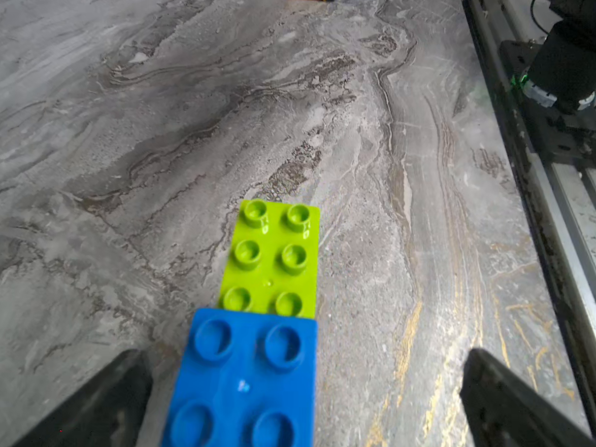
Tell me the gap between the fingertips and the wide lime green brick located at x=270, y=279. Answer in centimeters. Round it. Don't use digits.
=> three centimetres
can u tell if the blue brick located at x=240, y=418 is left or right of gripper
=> left
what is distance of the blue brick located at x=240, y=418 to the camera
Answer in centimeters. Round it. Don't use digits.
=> seven centimetres
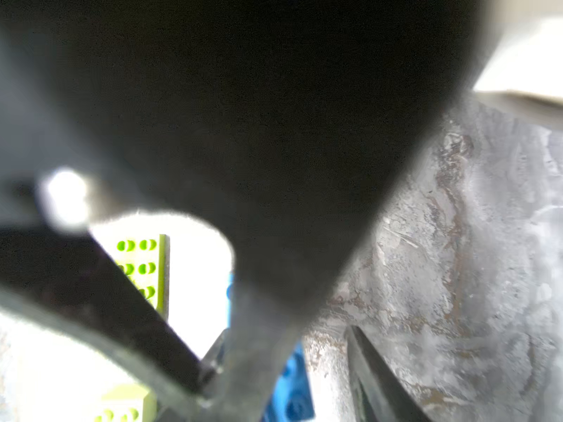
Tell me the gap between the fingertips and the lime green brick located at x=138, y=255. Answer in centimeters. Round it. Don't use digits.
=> fourteen centimetres
